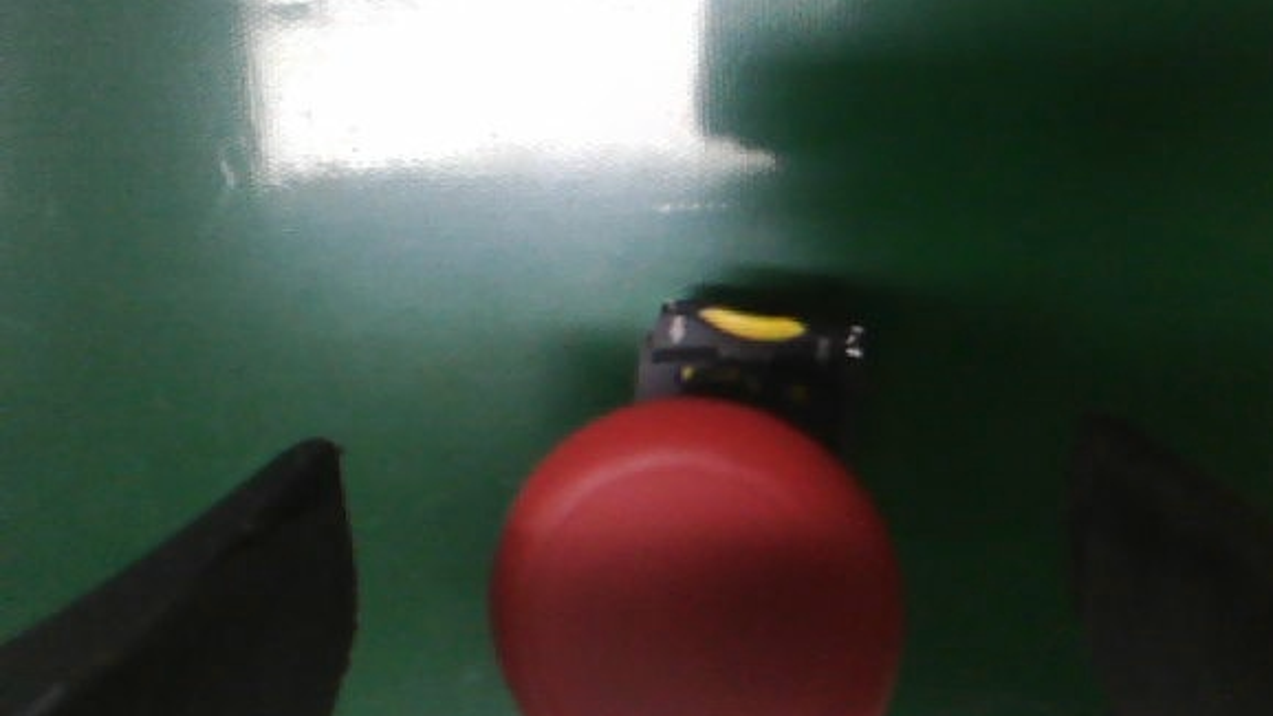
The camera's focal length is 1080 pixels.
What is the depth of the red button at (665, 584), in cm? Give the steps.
Real size: about 4.5 cm
Edges: (494, 584), (899, 584)
Apparent size = 899 - 494 = 405 px
Depth = focal length * real size / apparent size = 1080 * 4.5 / 405 = 12.0 cm
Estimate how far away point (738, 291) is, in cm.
17.3
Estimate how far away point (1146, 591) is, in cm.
9.8
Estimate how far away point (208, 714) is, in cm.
8.5
